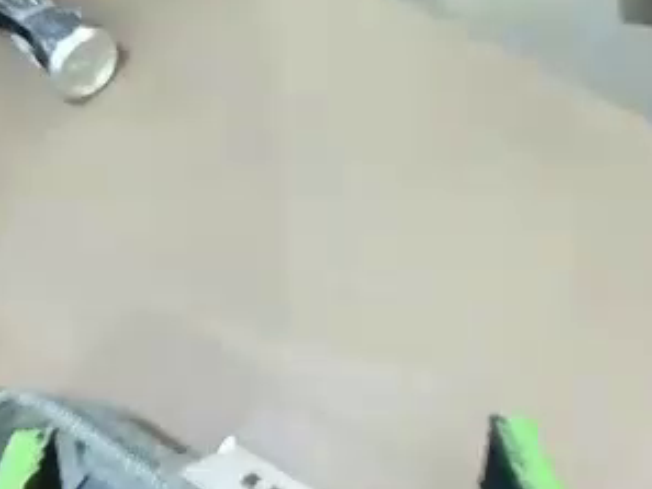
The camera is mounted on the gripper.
[request] Tell me the distance from the viewpoint to point (310, 152). Report lengths in centimetres.
[reply] 46.6
[request] Tell me the distance from the viewpoint to point (433, 123). Report lengths in centimetres.
[reply] 46.3
[request] Tell me the distance from the viewpoint to point (288, 16). Report lengths in centimetres.
[reply] 50.0
[request] Tell me the distance from the viewpoint to point (326, 292). Report lengths in centimetres.
[reply] 43.7
